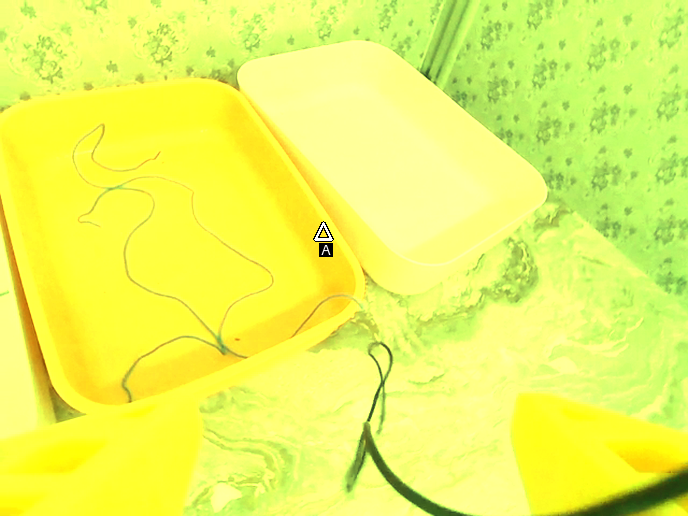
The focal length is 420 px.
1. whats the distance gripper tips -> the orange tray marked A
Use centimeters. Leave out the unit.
32.5
